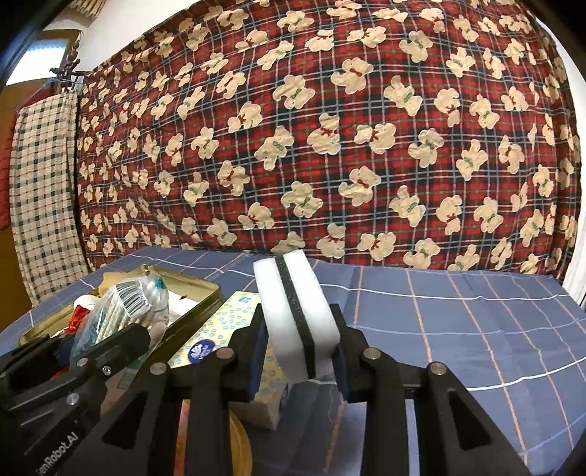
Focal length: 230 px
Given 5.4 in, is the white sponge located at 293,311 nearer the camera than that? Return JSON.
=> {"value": true}
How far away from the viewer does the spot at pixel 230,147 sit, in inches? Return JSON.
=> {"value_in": 15.6}
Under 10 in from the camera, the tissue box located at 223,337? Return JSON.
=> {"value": true}
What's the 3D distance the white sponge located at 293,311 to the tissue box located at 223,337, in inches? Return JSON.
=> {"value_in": 4.5}
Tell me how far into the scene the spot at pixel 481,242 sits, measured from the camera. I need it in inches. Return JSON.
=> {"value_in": 13.6}
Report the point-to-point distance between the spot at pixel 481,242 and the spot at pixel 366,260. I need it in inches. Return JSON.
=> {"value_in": 10.2}
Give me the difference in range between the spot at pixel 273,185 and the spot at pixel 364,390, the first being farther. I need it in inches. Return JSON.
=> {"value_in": 13.8}
